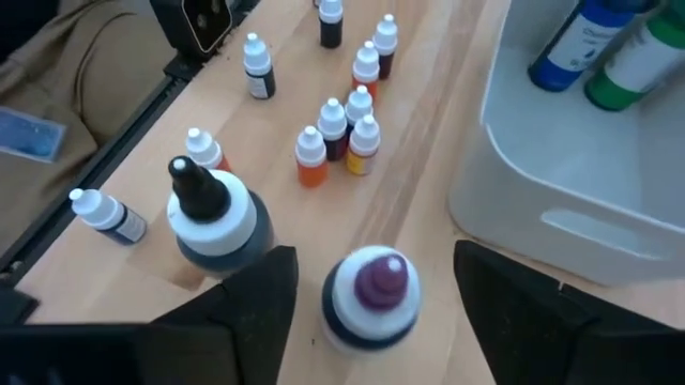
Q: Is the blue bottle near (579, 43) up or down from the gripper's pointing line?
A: In the gripper's own frame, the vertical direction toward the blue bottle near (579, 43) is up.
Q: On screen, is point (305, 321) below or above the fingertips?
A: Point (305, 321) appears below the fingertips in the picture.
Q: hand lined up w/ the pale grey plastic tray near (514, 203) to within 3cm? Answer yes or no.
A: no
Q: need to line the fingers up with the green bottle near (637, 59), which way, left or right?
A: Right, I think.
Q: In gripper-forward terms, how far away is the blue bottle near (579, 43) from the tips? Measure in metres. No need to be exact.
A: About 0.16m, forward only.
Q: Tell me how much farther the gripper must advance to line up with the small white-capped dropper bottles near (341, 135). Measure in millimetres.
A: Looks like 115mm.
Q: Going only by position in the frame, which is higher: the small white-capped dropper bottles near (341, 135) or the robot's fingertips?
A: In the frame, the small white-capped dropper bottles near (341, 135) appears higher than the robot's fingertips.
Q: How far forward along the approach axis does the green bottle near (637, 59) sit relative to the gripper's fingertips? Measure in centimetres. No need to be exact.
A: Something like 15cm.
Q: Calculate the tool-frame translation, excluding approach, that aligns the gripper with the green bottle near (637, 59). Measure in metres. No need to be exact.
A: It's 0.18m to the right and 0.06m up in the gripper's frame.
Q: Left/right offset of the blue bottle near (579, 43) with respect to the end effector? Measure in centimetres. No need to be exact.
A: Roughly 15cm to the right.
